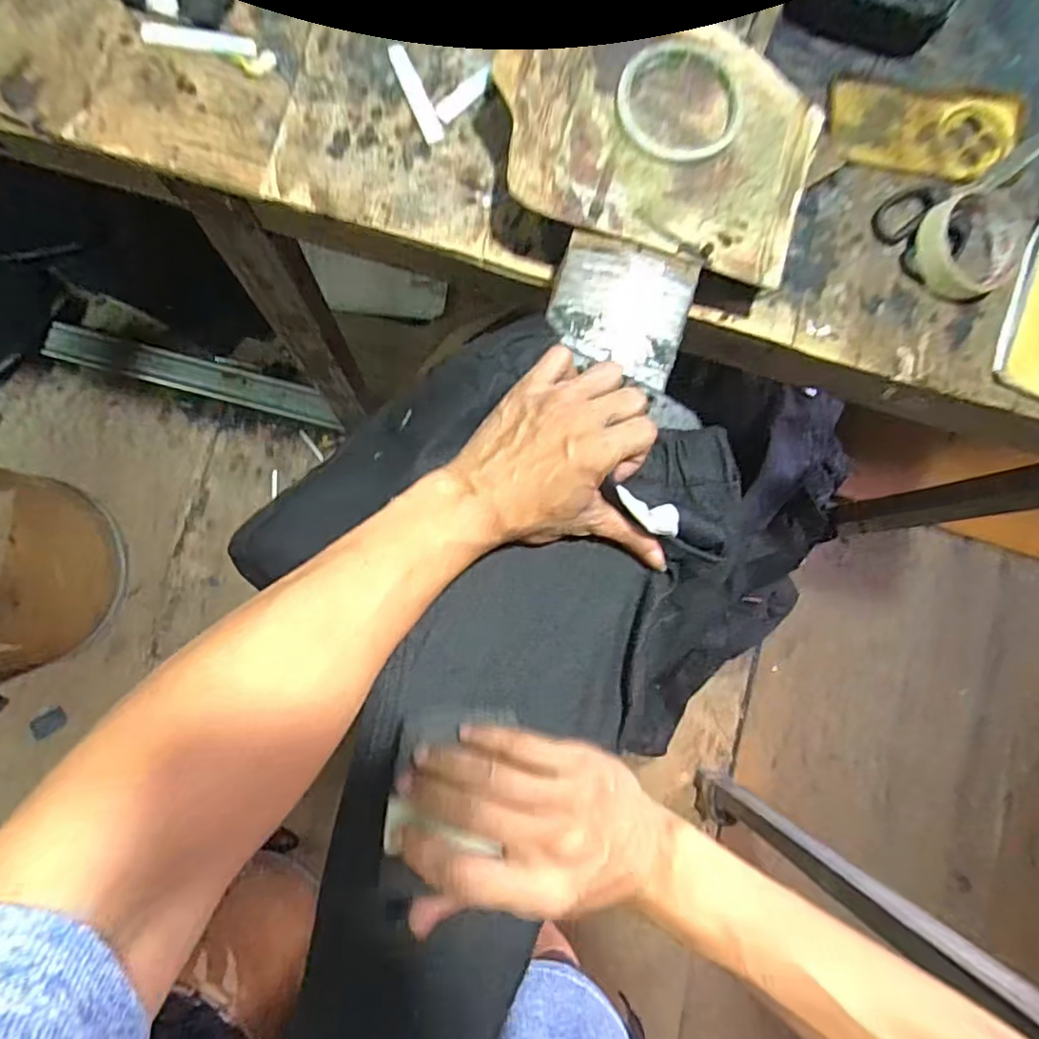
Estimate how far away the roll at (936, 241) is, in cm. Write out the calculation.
Opposite edges: (935, 204), (976, 301)
Physical size ≈ 8.7 cm
Size in the image = √((976 - 935)² + (301 - 204)²) = 105 px
Focal length ≈ 630 px
Distance = focal length · physical size / size in the image = 630 · 8.7 / 105 = 52.2 cm
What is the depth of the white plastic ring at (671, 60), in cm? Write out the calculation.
Opposite edges: (614, 103), (741, 103)
Physical size ≈ 9.0 cm
Size in the image = 741 - 614 = 127 px
Distance = focal length · physical size / size in the image = 630 · 9.0 / 127 = 44.6 cm
